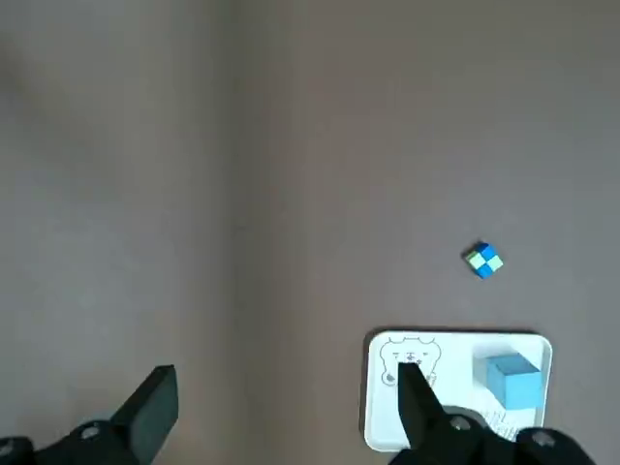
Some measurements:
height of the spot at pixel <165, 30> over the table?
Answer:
around 0mm
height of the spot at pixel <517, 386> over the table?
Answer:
around 62mm
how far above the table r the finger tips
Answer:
around 449mm
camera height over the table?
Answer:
around 595mm
